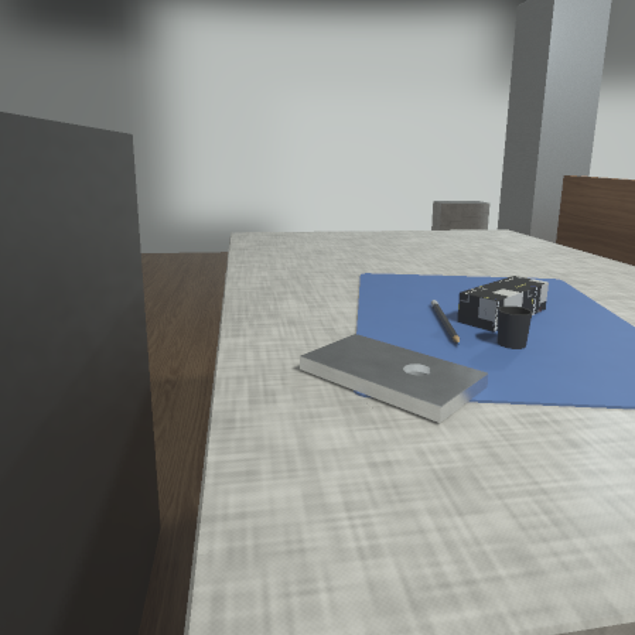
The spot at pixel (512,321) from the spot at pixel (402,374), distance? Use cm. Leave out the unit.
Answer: 14
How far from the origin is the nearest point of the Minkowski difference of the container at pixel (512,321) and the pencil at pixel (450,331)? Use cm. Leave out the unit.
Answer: 4
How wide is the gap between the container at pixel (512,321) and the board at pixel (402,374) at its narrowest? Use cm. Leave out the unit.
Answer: 9
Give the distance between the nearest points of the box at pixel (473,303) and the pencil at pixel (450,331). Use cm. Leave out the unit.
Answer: 1
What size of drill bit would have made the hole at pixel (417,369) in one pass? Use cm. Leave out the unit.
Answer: 2
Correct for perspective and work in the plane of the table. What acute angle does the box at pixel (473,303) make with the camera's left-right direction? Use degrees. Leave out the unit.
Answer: 42
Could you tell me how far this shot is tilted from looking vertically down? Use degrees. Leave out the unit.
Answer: 72
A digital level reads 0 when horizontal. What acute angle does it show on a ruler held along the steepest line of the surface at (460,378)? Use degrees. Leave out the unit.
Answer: 0
